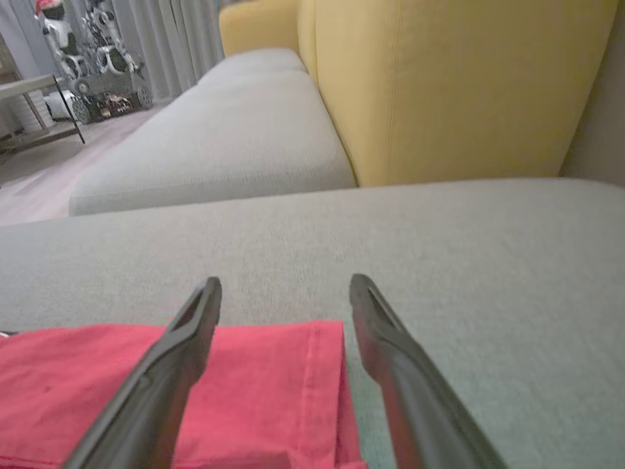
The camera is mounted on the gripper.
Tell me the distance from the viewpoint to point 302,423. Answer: 14 centimetres.
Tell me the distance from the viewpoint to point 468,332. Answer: 20 centimetres.
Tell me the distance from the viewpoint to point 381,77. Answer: 48 centimetres.
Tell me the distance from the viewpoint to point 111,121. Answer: 272 centimetres.
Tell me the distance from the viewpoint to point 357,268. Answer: 26 centimetres.
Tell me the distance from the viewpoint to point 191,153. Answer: 61 centimetres.
